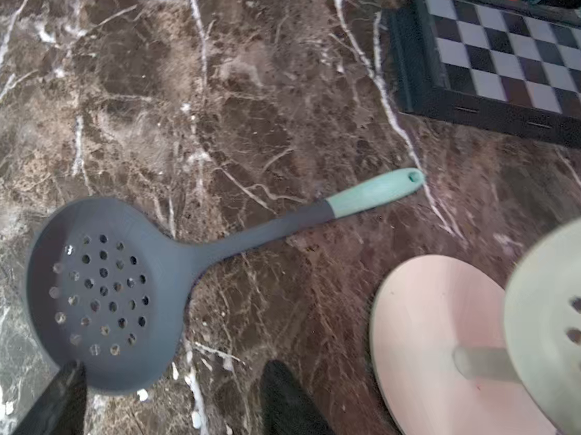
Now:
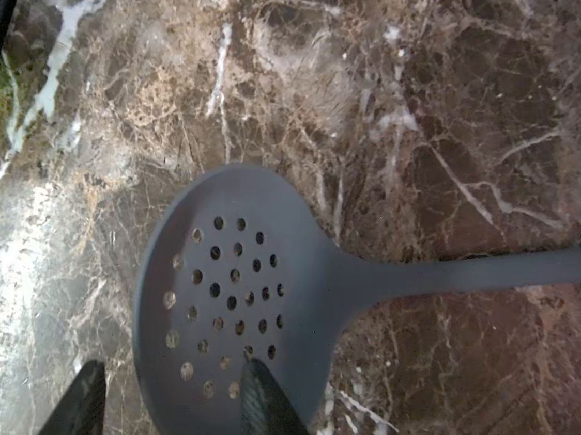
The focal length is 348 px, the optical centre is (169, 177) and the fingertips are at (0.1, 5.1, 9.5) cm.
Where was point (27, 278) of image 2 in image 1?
out of view
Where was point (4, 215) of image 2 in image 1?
out of view
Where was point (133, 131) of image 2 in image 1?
[20, 195]
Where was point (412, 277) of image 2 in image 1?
[221, 249]
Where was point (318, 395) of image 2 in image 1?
[180, 348]
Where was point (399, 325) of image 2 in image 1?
[225, 286]
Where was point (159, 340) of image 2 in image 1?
[49, 321]
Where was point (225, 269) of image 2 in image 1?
[95, 269]
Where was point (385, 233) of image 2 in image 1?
[204, 228]
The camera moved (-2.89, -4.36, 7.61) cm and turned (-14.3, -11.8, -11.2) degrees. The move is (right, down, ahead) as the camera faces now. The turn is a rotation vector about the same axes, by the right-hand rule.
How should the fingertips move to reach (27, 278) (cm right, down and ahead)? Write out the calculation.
In image 1: out of view, so can't triangulate
Estimated depth ~ 16.3 cm
Right of the camera ~ -6.7 cm
Down from the camera ~ 4.4 cm
From the fingertips = (right, down, depth) - fingertips = (-6.7, 4.4, 16.3) - (0.1, 5.1, 9.5) = (-6.8, -0.7, 6.8) cm
Between the fingers? no
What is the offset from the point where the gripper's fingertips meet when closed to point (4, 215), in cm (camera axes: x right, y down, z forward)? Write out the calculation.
In image 1: out of view, so can't triangulate
Estimated depth ~ 16.7 cm
Right of the camera = (x - centre x) * depth / focal length = (4 - 169) * 16.7 / 348 = -7.9 cm
Down from the camera = (y - centre y) * depth / focal length = (215 - 177) * 16.7 / 348 = 1.8 cm
From the fingertips = (right, down, depth) - fingertips = (-7.9, 1.8, 16.7) - (0.1, 5.1, 9.5) = (-8.0, -3.3, 7.2) cm
Between the fingers? no
